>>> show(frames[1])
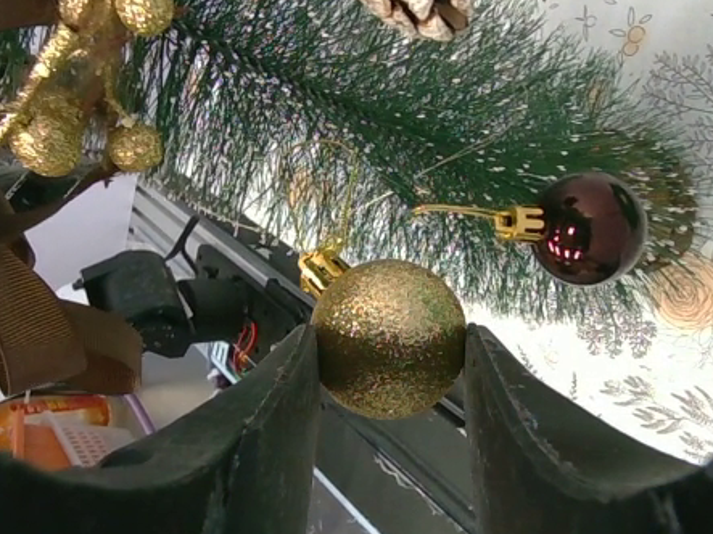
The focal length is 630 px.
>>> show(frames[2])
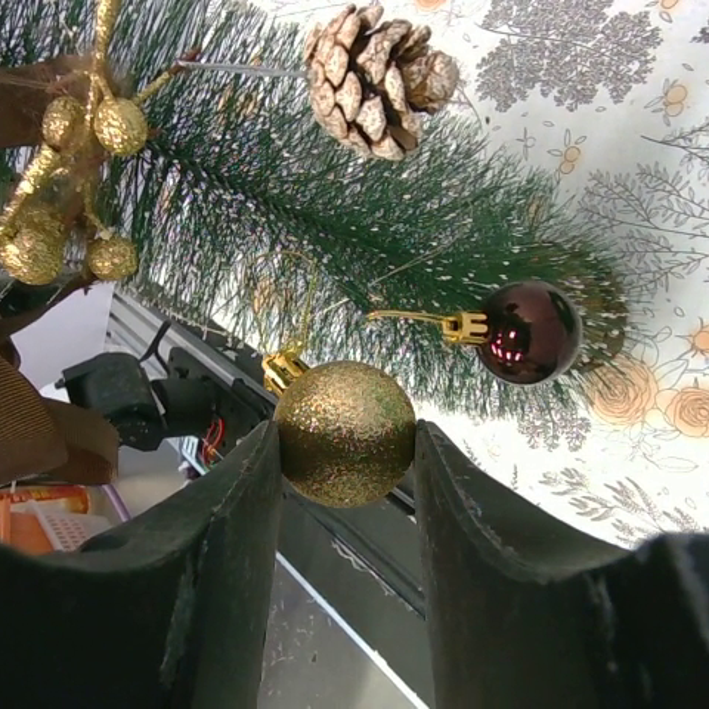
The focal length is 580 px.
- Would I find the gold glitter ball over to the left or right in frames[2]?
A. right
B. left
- B
